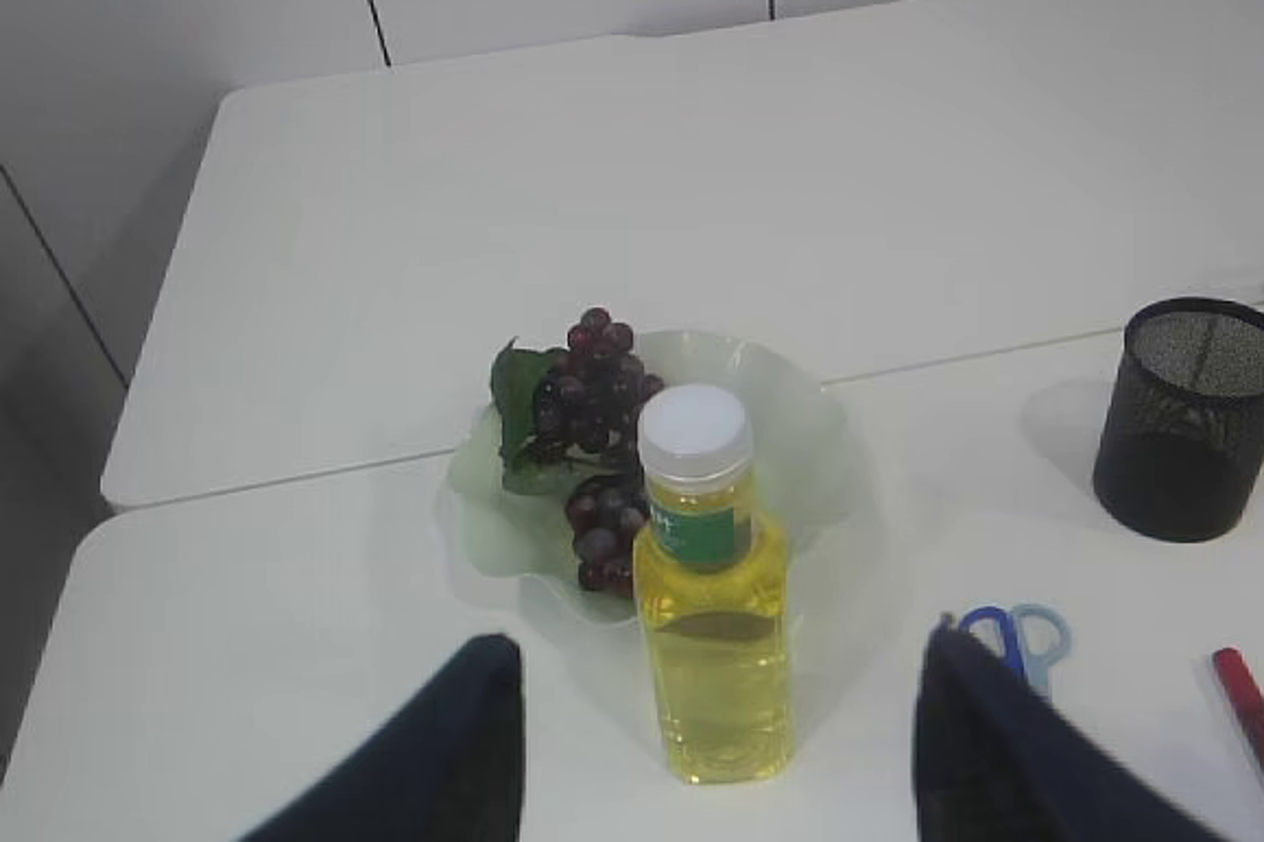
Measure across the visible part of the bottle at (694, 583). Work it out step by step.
True size ≈ 5.7 cm
Endpoints: (636, 585), (785, 580)
Apparent size = √((785 − 636)² + (585 − 580)²) = 149 px
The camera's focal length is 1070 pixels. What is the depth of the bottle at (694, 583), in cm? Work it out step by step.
Depth = focal length × true size / apparent size = 1070 × 5.7 / 149 = 40.9 cm
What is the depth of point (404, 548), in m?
0.611
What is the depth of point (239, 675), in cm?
55.6
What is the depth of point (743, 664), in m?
0.431
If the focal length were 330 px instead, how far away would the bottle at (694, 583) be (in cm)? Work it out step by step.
Depth = focal length × true size / apparent size = 330 × 5.7 / 149 = 12.6 cm
